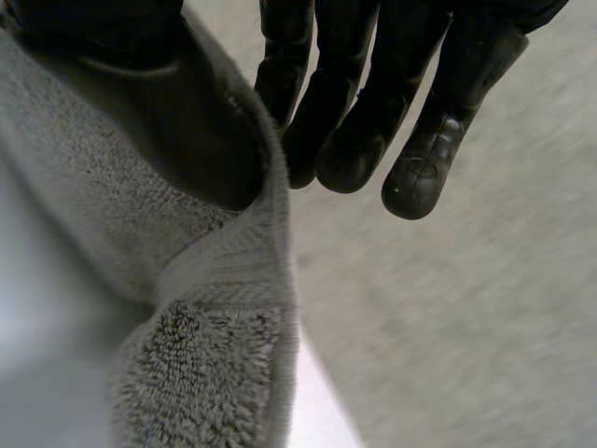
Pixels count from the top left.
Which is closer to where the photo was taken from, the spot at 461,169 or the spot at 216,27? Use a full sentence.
Comparing how far the spot at 461,169 and the spot at 216,27 are from the camera, the nearer is the spot at 461,169.
